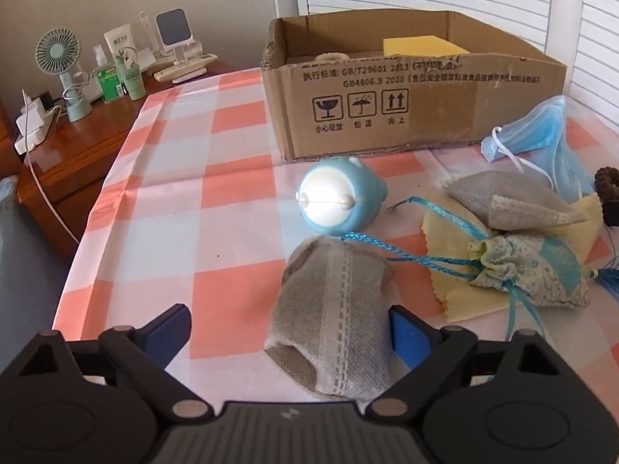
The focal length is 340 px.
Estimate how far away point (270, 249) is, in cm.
20.2
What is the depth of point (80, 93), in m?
0.59
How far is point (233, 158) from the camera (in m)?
0.28
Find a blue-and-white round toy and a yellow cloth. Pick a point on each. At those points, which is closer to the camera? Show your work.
Blue-and-white round toy: at (340, 195), depth ≈ 17.1 cm
Yellow cloth: at (464, 301), depth ≈ 14.7 cm
Compare the depths: 14.7 < 17.1
Answer: yellow cloth
